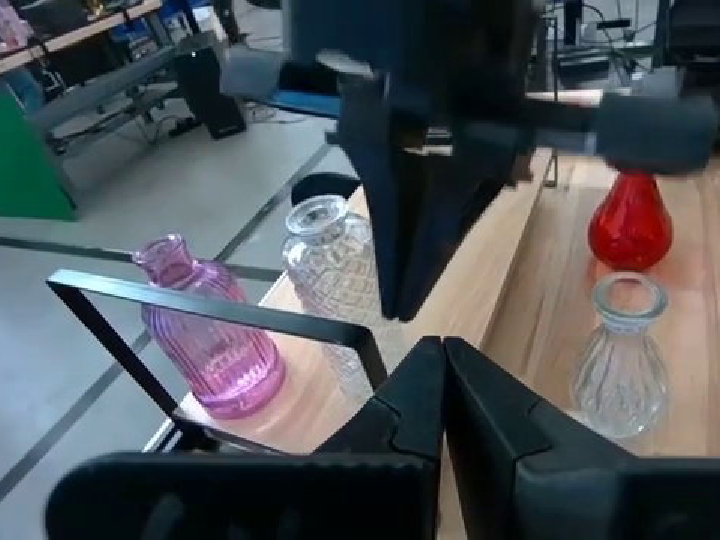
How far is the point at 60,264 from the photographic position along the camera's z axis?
2593 millimetres

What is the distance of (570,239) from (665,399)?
20.4cm

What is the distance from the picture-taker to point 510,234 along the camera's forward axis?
420 millimetres

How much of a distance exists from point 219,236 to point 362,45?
2383 millimetres

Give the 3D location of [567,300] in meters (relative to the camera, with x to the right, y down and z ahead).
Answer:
(0.178, 0.026, 0.401)

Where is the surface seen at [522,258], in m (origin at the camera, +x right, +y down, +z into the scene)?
(0.157, -0.011, 0.457)

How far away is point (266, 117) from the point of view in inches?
141.22

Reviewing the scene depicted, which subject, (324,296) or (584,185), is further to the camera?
(584,185)

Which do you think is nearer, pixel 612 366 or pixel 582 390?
pixel 612 366

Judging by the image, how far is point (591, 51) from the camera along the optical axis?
7.673ft

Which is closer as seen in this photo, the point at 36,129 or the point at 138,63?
the point at 36,129

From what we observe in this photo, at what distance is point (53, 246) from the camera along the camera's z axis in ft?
9.090

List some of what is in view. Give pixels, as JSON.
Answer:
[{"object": "pink ribbed vase", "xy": [212, 326]}]

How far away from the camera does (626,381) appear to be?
0.883 ft

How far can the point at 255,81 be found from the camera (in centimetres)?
19.1

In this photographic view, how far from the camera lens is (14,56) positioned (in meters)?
2.713

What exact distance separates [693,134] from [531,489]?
0.120 meters

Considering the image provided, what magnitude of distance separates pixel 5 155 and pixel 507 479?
3581mm
